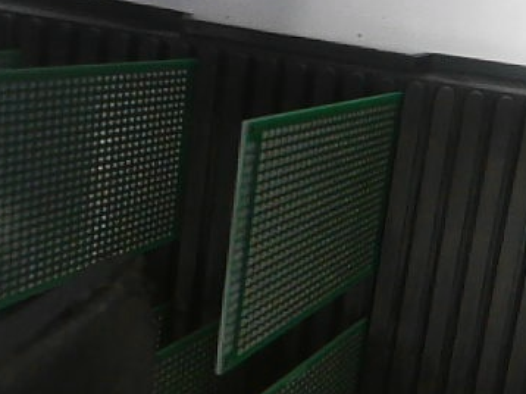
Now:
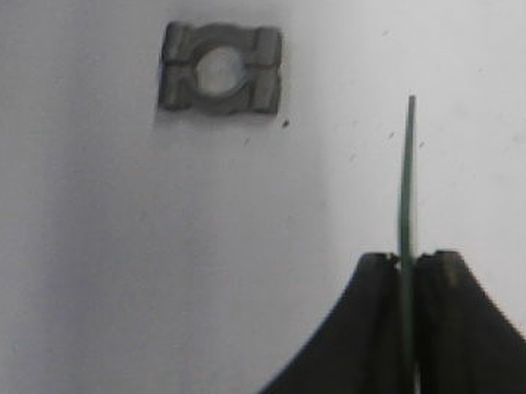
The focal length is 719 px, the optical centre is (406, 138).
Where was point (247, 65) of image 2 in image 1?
out of view
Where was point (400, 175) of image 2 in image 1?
out of view
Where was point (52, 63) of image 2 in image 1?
out of view
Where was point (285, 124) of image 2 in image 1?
out of view
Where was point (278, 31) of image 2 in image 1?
out of view
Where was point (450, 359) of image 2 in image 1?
on the gripper
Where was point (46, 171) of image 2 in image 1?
out of view
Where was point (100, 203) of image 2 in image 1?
out of view
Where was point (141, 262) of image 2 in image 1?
out of view
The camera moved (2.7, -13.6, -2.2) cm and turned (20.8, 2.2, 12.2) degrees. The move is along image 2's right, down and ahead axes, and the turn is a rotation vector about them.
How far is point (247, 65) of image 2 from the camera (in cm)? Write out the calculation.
In image 1: out of view, so can't triangulate
Depth ≈ 31.7 cm
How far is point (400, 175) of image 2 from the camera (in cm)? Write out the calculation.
In image 1: out of view, so can't triangulate
Depth ≈ 31.4 cm
